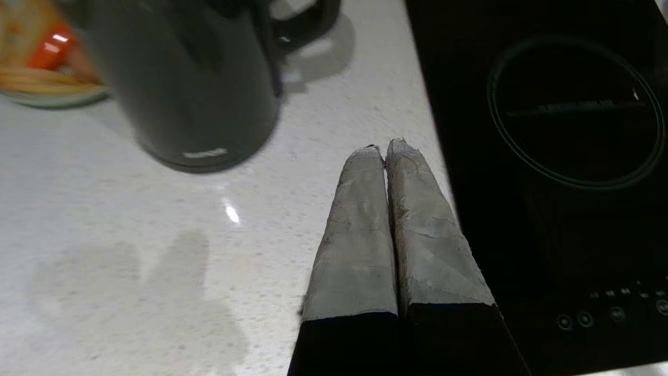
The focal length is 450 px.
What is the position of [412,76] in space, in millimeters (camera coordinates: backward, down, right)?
(-489, -121, 85)

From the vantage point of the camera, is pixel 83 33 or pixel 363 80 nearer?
pixel 83 33

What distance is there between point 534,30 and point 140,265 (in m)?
0.488

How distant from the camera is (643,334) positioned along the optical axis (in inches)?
15.31

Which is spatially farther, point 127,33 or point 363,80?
point 363,80

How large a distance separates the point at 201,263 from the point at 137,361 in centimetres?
9.1

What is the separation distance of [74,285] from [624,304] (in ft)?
1.575

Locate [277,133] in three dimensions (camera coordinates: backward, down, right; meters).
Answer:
(-0.454, -0.054, -0.056)

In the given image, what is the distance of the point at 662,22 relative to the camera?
0.537 metres

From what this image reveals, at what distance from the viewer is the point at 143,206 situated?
0.417 metres

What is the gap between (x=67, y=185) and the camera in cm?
42.2

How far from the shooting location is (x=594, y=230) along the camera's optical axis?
1.394 ft

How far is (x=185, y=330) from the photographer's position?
1.236 feet

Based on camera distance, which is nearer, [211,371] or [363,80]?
[211,371]

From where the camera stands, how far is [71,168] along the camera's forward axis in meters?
0.428

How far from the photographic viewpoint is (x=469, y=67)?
493 mm

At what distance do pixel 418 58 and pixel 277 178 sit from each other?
0.209 m
